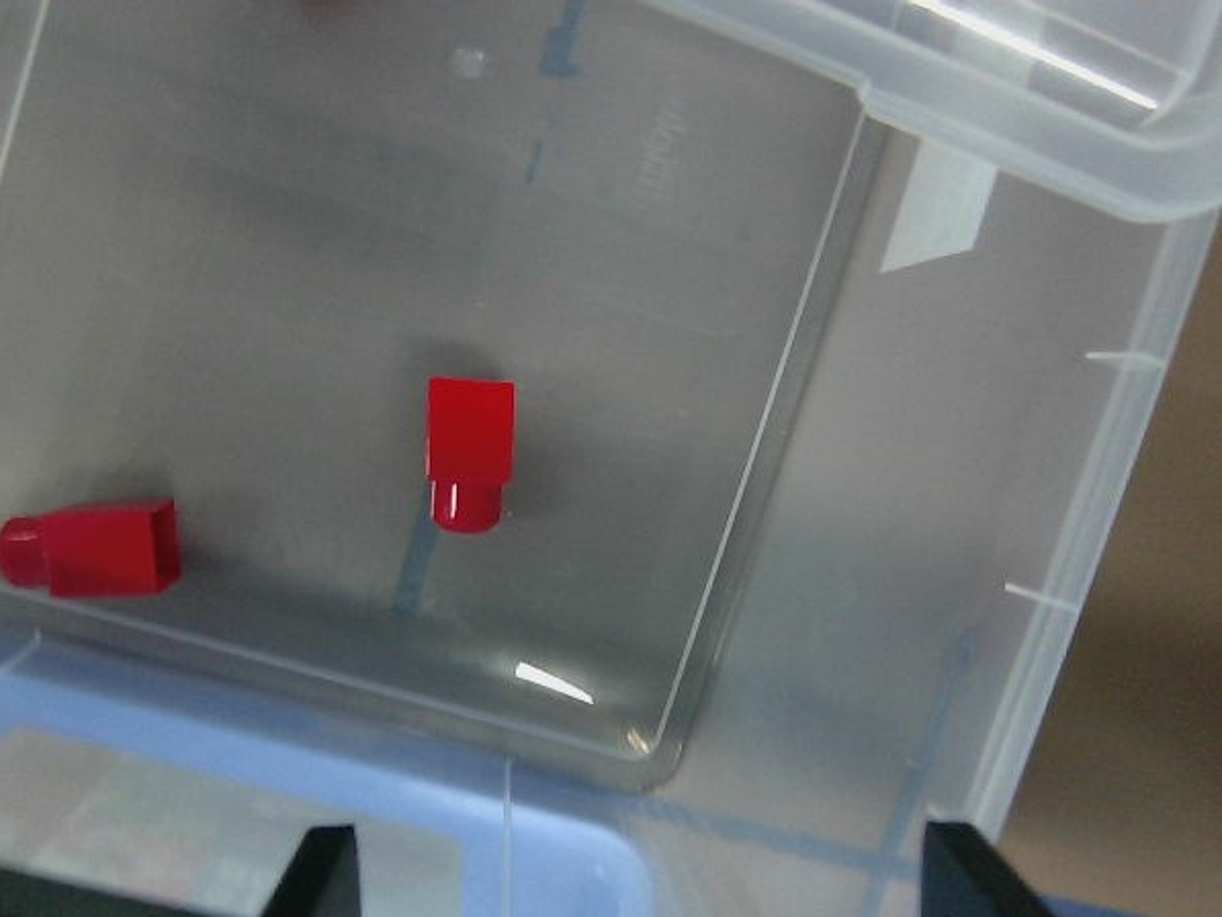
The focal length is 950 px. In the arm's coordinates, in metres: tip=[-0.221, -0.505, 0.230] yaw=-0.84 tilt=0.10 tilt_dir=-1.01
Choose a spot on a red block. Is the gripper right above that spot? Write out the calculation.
Red block: pixel (86, 551)
Spot straight below the gripper: (548, 571)
Gap right in the image ≈ -0.162 m
Gap up in the image ≈ 0.020 m
Image right, in the arm's axes = (cos(yaw), sin(yaw)) = (cos(-0.84), sin(-0.84)) = (0.667, -0.745)
Image up, in the arm's axes = (-sin(yaw), cos(yaw)) = (0.745, 0.667)
Move = gap right * image right + gap up * image up = -0.162 * (0.667, -0.745) + 0.020 * (0.745, 0.667) = (-0.093, 0.134) m
Goal = tip + move = (-0.221, -0.505) + (-0.093, 0.134) = (-0.314, -0.371) m
Length of the move = sqrt((-0.093)^2 + 0.134^2) = 0.163 m
Lined up (within 0.02 m)? 0.163 >= 0.02, so no
